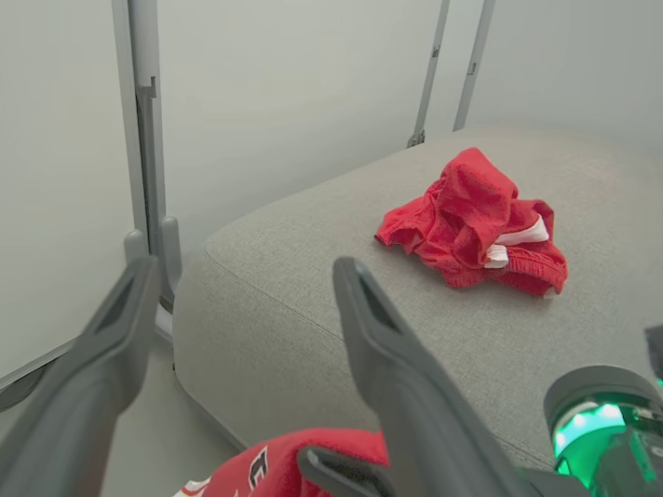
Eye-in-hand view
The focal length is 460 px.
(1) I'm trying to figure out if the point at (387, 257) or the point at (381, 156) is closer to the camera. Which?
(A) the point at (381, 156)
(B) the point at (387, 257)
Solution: (B)
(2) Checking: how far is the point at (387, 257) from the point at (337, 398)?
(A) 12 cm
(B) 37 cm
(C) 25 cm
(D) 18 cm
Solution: (D)
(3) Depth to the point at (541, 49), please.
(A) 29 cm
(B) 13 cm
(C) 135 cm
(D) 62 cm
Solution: (C)
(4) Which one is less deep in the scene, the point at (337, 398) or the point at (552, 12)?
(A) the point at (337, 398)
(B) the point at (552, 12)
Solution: (A)
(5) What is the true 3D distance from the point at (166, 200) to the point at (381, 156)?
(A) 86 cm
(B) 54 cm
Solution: (A)
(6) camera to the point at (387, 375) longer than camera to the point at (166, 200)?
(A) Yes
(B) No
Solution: (B)
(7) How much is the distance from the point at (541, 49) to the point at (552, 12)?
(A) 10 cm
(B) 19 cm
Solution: (A)
